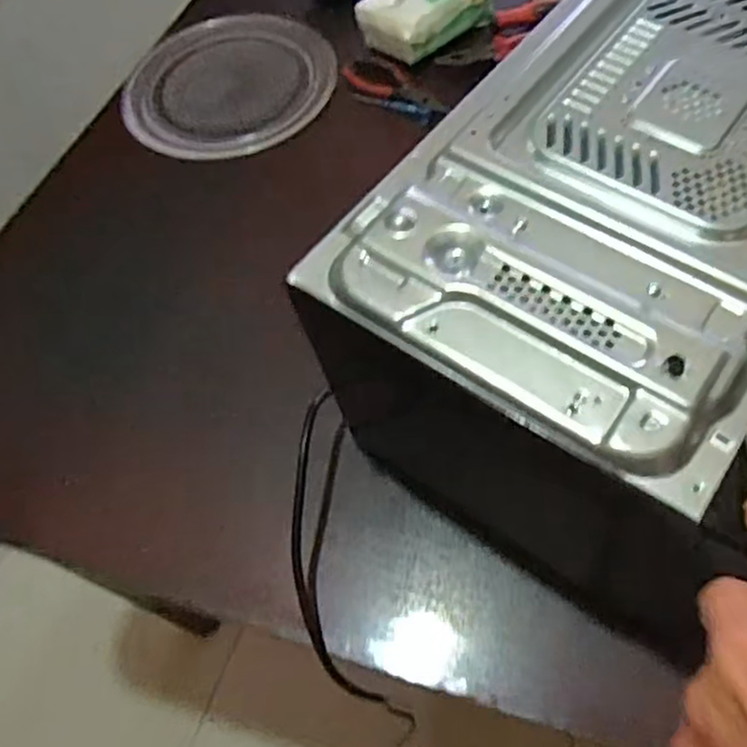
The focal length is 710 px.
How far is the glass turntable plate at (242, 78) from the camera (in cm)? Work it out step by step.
Opposite edges: (120, 110), (337, 66)
Actual size ≈ 26.4 cm
Size in the image = sqrt((337 - 120)^2 + (110 - 66)^2) = 221 px
Distance from the camera = focal length * actual size / size in the image = 710 * 26.4 / 221 = 84.8 cm
